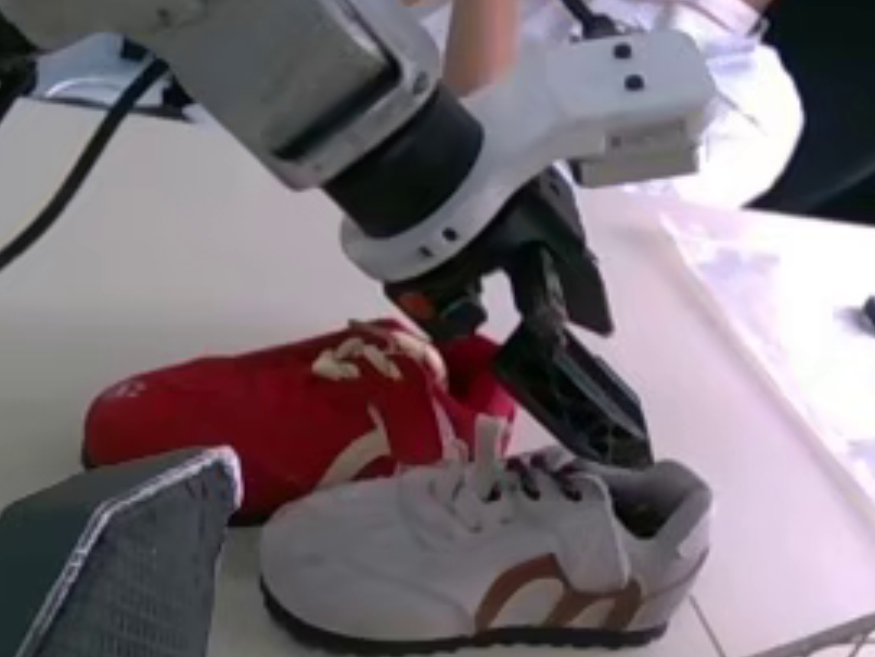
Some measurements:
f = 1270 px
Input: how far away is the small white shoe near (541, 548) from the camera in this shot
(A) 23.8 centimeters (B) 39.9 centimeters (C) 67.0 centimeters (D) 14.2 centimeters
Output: (B)
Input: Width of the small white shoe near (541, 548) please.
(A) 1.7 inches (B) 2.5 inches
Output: (B)
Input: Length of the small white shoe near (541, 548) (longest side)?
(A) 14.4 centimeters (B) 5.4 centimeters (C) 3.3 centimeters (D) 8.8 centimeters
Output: (A)
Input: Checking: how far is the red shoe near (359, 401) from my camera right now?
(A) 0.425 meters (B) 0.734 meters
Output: (A)
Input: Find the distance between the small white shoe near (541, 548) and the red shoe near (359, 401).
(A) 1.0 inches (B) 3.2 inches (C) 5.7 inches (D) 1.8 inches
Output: (B)
